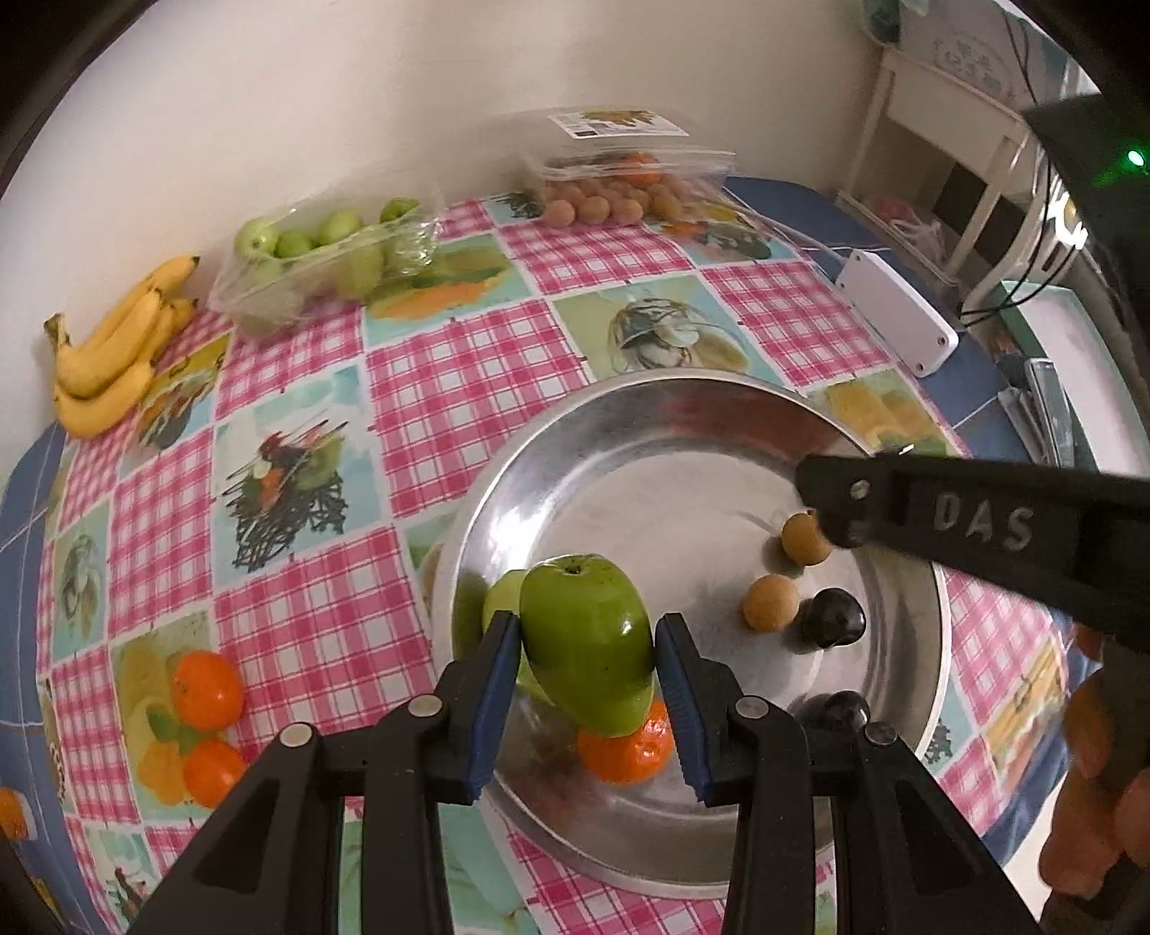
Prompt: Please report the distance between the lens and the green mango at (589, 647).
a: 10.5 cm b: 7.0 cm
Response: a

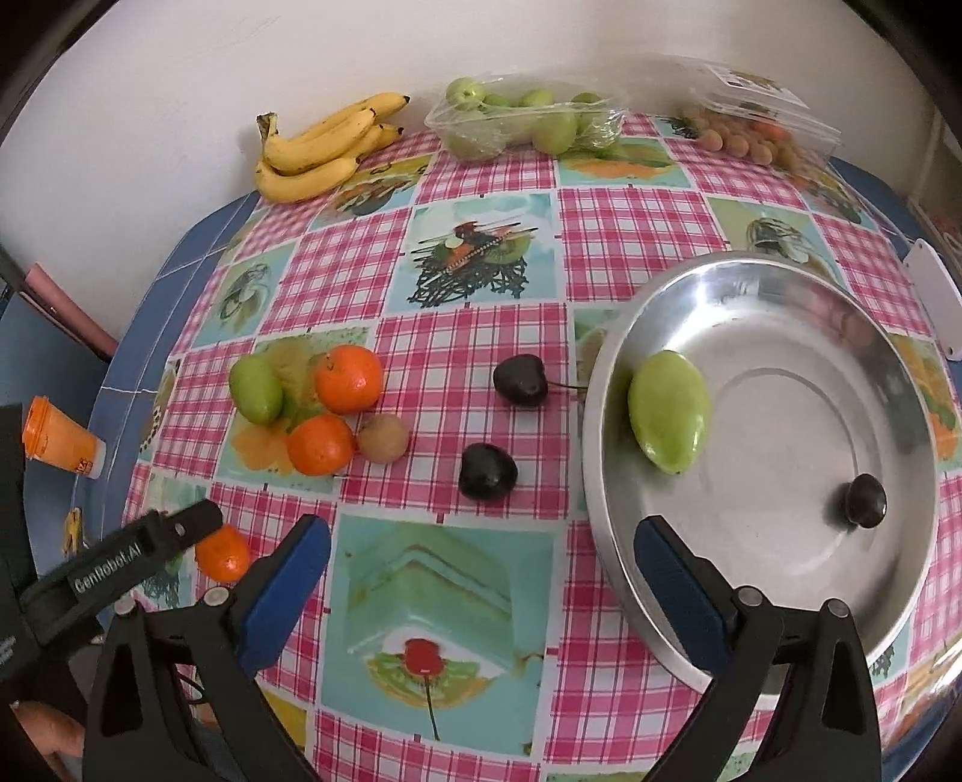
Prompt: Please report the distance between the lens and the brown fruit at (382, 438).
a: 17.6 cm b: 10.7 cm c: 6.5 cm d: 4.0 cm
Response: a

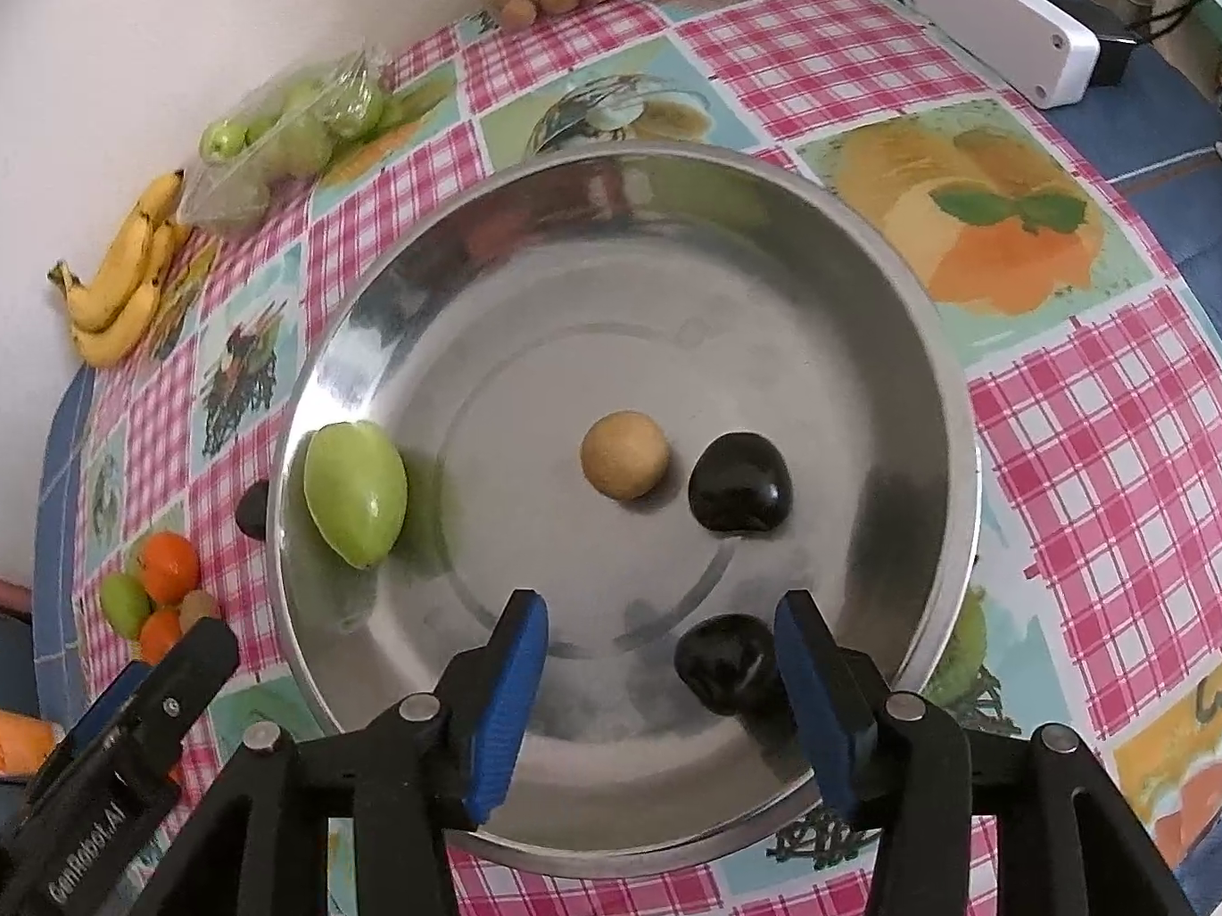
Prompt: Please report the distance between the lens and the round tray at (705, 291).
a: 18.1 cm b: 35.4 cm
Response: a

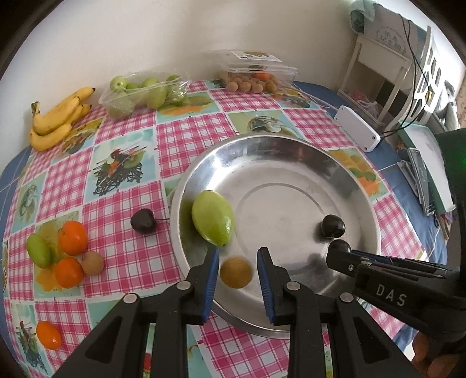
Prompt: Please report the distance between the lens and the green fruit at (212, 215).
a: 27.9 cm b: 91.9 cm c: 50.7 cm d: 15.4 cm
Response: d

